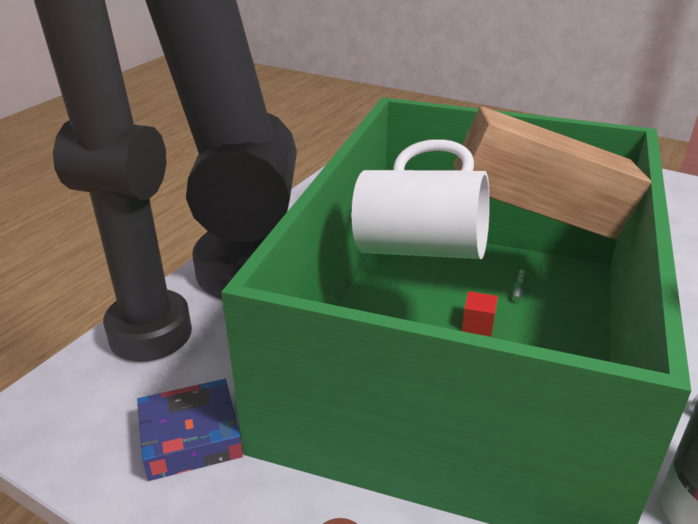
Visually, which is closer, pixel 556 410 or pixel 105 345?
pixel 556 410

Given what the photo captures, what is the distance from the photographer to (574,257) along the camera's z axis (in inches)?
31.09

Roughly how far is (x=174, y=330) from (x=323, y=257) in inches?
6.36

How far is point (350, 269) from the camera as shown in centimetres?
73.3

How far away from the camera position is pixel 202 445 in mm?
527

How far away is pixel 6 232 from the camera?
83.35 inches

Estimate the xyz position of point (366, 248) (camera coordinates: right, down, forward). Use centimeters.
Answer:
(1.6, -1.2, 57.7)

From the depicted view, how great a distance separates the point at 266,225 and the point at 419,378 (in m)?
0.294

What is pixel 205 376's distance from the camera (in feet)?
2.063

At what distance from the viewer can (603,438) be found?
0.417 m

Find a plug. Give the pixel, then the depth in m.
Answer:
(518, 287), 0.719 m

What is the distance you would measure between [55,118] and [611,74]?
2387 mm

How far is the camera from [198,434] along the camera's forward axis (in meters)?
0.535

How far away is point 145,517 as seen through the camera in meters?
0.503

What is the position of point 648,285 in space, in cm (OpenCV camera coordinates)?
(23.2, 1.8, 51.2)

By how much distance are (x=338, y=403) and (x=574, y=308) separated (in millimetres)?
343

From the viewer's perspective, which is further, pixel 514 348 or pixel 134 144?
pixel 134 144

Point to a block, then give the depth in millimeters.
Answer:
[479, 314], 660 millimeters
